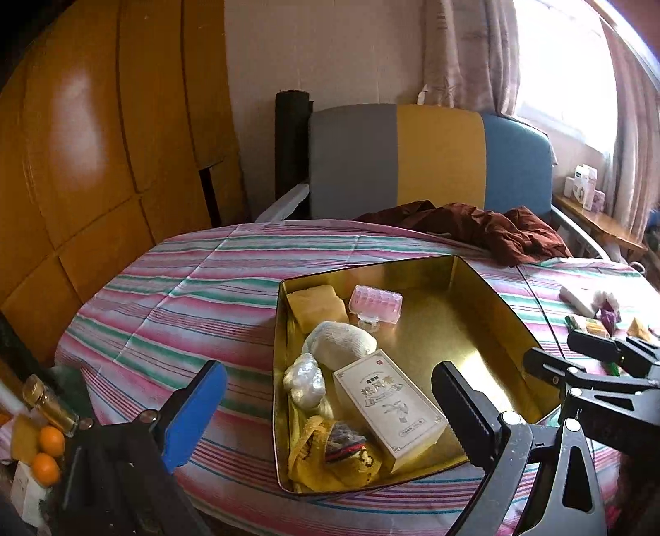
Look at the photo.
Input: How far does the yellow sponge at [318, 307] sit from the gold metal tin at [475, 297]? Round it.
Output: 0.22 m
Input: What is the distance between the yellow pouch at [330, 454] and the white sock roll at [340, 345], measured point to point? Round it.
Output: 0.12 m
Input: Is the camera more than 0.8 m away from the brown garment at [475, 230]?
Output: No
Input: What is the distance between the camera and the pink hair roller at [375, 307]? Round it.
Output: 0.31 m
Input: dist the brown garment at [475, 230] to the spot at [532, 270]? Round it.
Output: 0.15 m
